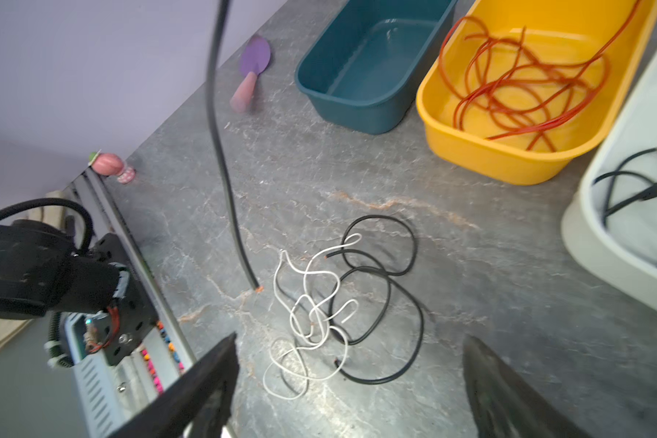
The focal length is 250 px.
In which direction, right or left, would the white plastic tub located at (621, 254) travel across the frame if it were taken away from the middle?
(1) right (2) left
1
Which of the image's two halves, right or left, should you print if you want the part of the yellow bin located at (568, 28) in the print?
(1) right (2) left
1
